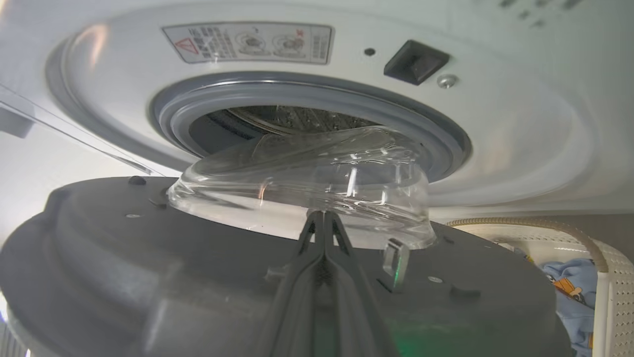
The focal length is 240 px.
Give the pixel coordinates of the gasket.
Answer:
[173, 114]

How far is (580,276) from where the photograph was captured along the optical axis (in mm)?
342

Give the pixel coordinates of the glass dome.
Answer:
(307, 184)

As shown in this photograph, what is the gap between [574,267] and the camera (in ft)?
1.169
